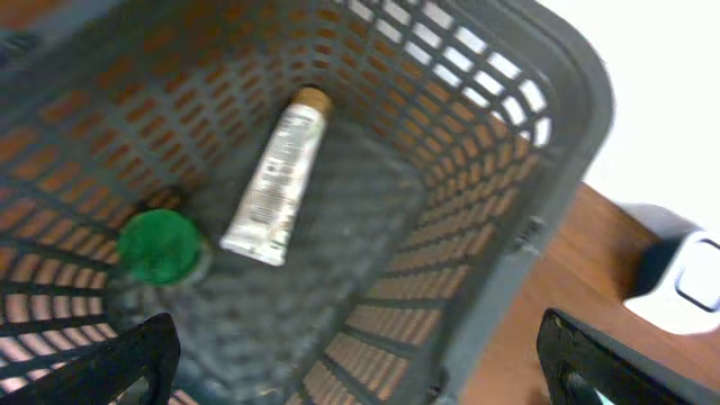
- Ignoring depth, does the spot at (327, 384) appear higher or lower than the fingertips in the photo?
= lower
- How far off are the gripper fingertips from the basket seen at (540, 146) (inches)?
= 9.5
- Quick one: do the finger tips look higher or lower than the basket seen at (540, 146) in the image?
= lower
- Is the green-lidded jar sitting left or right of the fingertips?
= left
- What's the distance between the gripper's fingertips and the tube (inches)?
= 13.5
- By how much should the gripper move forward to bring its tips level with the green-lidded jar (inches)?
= 8.0
